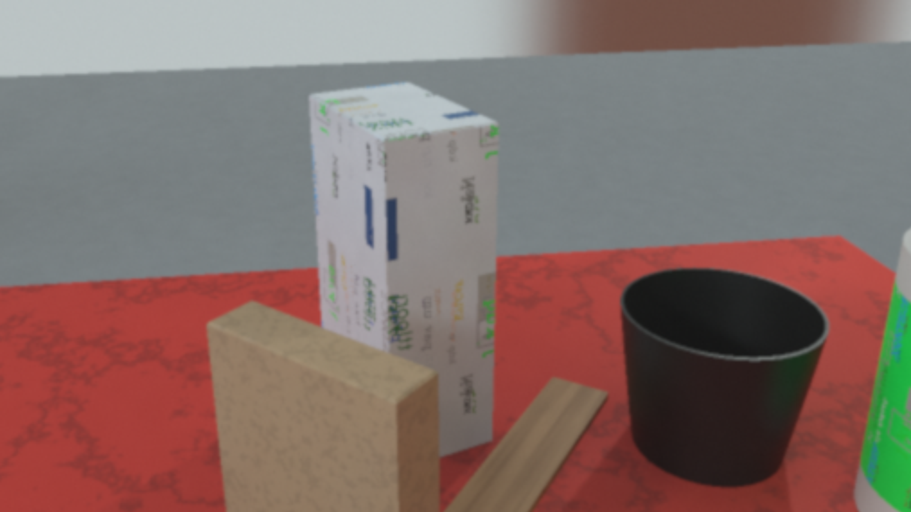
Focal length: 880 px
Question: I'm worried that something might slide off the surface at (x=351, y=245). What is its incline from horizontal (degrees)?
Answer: 90°.

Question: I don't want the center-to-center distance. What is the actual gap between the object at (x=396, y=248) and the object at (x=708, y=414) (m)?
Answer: 0.050 m.

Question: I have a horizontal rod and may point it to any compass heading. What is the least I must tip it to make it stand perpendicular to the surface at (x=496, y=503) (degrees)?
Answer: 90°.

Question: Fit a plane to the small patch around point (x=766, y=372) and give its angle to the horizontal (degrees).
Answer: 83°.

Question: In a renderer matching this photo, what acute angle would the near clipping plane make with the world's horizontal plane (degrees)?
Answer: 66°.

